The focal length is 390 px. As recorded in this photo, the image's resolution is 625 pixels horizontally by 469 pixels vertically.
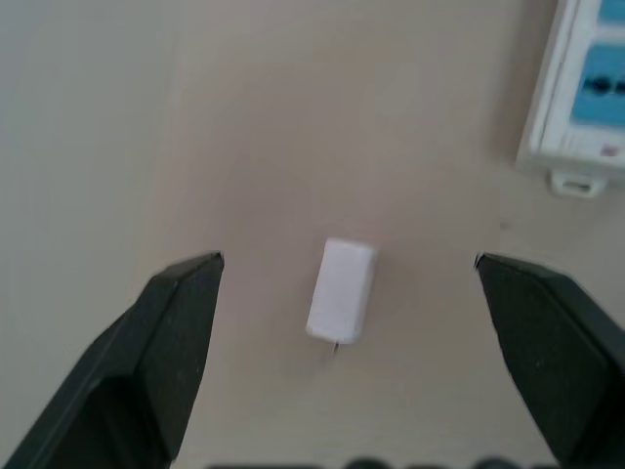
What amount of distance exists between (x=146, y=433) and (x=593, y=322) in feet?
0.256

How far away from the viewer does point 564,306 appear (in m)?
0.068

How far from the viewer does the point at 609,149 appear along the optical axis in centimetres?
14.8

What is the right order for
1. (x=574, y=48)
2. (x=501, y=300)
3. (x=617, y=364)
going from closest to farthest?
(x=617, y=364), (x=501, y=300), (x=574, y=48)

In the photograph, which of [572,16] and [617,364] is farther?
[572,16]

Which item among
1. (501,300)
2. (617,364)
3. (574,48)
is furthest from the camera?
(574,48)

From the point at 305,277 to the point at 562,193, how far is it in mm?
133

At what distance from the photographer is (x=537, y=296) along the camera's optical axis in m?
0.075

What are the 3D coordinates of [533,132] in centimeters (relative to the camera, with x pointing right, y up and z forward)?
(9.4, 4.3, 16.0)

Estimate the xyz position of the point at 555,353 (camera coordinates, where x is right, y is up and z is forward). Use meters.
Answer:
(0.045, -0.022, 0.070)

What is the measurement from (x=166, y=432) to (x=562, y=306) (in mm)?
74

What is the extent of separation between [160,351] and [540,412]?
0.073 metres

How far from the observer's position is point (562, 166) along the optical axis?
165 mm

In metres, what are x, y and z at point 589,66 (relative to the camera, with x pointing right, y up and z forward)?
(0.111, 0.067, 0.150)

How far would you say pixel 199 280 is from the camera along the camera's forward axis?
84 millimetres

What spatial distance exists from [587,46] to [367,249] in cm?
12.1

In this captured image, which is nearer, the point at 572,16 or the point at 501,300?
the point at 501,300

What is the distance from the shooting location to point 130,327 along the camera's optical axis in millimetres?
64

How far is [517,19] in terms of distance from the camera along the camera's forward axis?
18.6cm

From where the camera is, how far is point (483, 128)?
19.2 centimetres

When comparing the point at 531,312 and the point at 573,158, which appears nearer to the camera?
the point at 531,312

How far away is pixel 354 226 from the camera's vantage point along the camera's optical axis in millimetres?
208

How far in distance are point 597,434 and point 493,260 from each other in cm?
4.2
